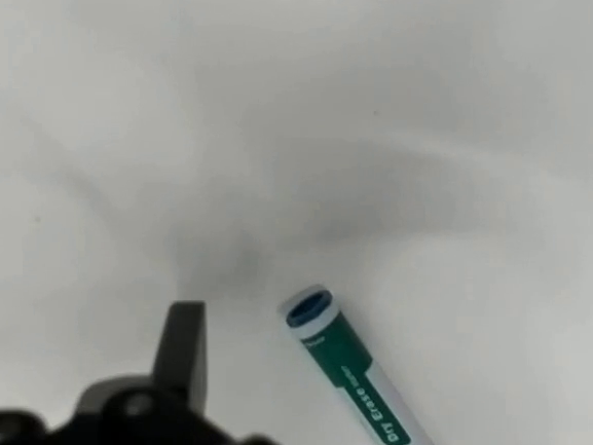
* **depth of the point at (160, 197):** 285 millimeters
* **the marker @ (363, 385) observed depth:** 294 millimeters
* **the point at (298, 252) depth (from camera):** 291 millimeters
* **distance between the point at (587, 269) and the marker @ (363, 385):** 96 millimeters
